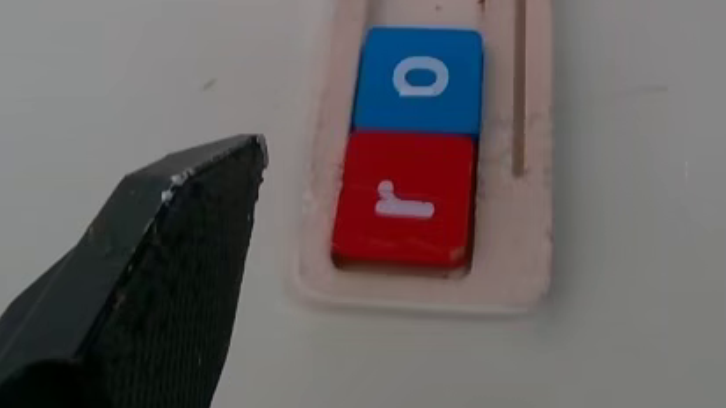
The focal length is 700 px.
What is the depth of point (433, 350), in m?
0.148
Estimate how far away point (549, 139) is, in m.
0.171
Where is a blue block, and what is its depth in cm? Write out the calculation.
Position in the image: (421, 74)
Opposite edges: (359, 76), (480, 83)
Size in the image = √((480 − 359)² + (83 − 76)²) = 121 px
True size ≈ 3.1 cm
Depth = focal length × true size ÷ size in the image = 700 × 3.1 ÷ 121 = 17.9 cm
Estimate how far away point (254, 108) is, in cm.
17.9
